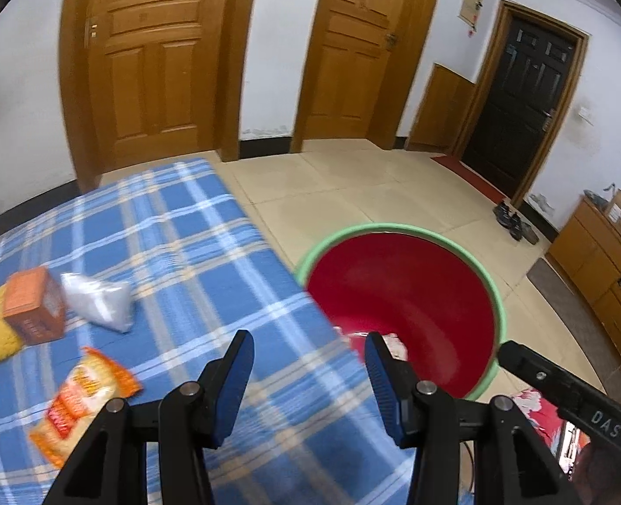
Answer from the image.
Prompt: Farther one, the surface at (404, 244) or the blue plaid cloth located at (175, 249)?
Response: surface at (404, 244)

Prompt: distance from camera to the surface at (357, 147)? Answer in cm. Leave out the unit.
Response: 200.6

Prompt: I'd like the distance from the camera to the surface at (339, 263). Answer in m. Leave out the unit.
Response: 0.336

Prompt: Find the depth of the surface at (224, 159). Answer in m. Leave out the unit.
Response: 1.491

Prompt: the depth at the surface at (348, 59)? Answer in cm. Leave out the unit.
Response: 157.0

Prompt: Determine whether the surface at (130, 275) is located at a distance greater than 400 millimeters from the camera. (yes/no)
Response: no

